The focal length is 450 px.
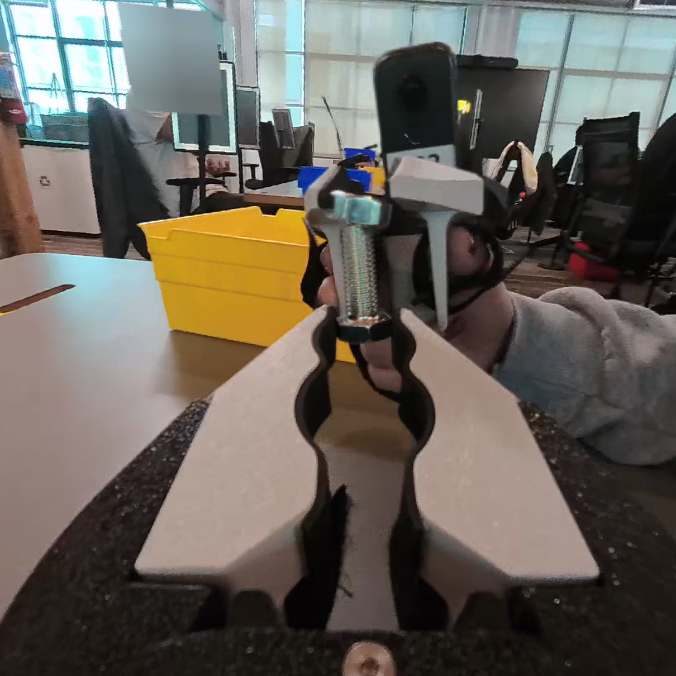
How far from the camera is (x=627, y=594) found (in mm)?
57

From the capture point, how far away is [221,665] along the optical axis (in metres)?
0.049

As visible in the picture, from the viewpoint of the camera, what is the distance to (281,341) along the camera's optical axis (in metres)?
0.116

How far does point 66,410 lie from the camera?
316 millimetres

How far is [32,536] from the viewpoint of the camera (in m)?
0.213

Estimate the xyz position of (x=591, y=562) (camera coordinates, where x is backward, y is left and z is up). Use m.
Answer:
(-0.061, -0.037, -0.033)

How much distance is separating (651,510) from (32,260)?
0.810 metres

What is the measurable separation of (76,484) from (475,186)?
0.808ft

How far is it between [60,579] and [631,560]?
0.081 m

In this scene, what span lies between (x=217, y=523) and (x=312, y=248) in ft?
0.540

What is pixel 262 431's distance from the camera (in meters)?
0.087

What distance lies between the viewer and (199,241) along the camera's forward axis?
40.1 cm

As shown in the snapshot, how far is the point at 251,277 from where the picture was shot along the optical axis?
40.0 centimetres

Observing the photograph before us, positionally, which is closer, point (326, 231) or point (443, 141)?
point (326, 231)

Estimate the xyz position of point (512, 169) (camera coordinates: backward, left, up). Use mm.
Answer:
(-3396, -1329, 1268)

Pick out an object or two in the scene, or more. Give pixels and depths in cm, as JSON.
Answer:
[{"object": "grey sleeve", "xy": [641, 373], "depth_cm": 26.6}, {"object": "grey table", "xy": [2, 402], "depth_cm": 32.3}, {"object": "hex nut", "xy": [359, 332], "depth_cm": 13.4}, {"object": "yellow bin", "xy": [228, 274], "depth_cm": 40.7}, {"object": "silver bolt", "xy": [355, 269], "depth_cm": 13.1}]
